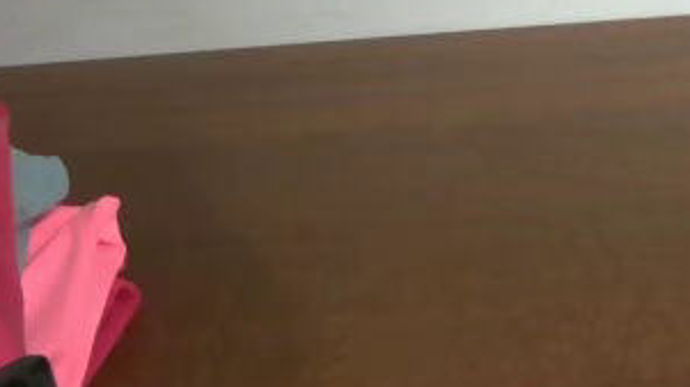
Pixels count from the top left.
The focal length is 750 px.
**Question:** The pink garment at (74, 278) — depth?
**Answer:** I'd estimate 14 inches.

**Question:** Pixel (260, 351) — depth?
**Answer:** I'd estimate 13 inches.

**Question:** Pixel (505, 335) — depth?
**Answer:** I'd estimate 13 inches.

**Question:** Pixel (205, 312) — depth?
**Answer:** I'd estimate 14 inches.

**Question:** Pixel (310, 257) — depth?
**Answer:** I'd estimate 15 inches.

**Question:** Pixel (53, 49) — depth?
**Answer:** I'd estimate 25 inches.

